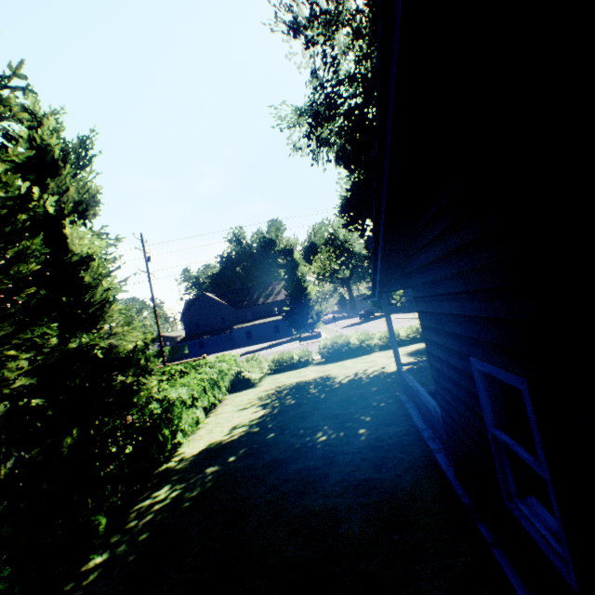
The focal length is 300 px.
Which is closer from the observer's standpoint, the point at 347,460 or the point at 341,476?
the point at 341,476

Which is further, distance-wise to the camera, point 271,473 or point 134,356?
point 134,356

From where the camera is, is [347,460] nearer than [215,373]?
Yes

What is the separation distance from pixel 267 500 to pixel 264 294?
177 feet

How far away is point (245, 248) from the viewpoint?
7356 centimetres

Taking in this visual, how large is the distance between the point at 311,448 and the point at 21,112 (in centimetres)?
1336

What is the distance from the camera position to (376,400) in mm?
10484

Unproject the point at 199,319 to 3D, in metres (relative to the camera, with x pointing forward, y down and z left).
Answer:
(56.91, 4.18, 18.76)

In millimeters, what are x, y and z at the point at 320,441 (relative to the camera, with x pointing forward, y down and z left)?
(8172, 3945, -626)

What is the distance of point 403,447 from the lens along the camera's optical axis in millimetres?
6914

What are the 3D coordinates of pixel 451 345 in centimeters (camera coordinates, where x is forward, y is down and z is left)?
(386, 62, -200)

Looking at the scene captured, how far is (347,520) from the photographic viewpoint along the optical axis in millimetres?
4973

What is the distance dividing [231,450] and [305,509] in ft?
13.1

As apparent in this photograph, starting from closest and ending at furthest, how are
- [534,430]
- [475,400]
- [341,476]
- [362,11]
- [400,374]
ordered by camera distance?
1. [534,430]
2. [475,400]
3. [341,476]
4. [400,374]
5. [362,11]

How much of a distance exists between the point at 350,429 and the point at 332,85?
17.2 meters

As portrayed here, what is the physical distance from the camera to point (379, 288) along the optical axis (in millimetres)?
5887

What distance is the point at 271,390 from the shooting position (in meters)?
15.2

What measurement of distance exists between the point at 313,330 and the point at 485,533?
136 ft

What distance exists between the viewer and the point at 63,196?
9766mm

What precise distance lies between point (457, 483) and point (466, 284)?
3.95 m

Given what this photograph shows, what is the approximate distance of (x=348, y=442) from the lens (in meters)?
7.77

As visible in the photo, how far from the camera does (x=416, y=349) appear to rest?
17953 millimetres

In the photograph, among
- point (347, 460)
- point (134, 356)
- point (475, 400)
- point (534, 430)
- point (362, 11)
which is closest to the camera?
point (534, 430)
